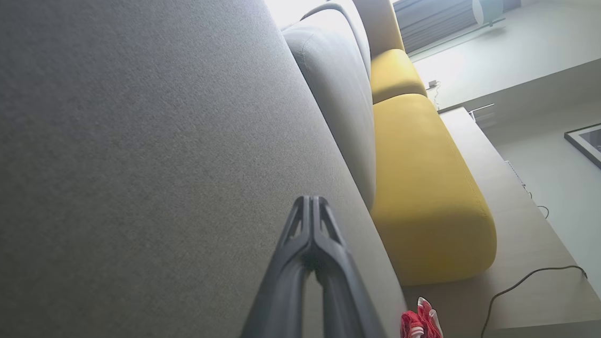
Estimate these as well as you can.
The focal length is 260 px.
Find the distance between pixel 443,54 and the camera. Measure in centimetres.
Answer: It's about 240.7 centimetres away.
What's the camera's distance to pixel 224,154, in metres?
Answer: It's about 0.209 metres away.
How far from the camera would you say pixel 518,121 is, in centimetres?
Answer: I'd say 165.5 centimetres.
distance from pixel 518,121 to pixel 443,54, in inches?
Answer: Roughly 43.1 inches in a straight line.
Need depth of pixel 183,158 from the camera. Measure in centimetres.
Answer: Somewhere near 17.6 centimetres.
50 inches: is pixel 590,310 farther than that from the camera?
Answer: No.
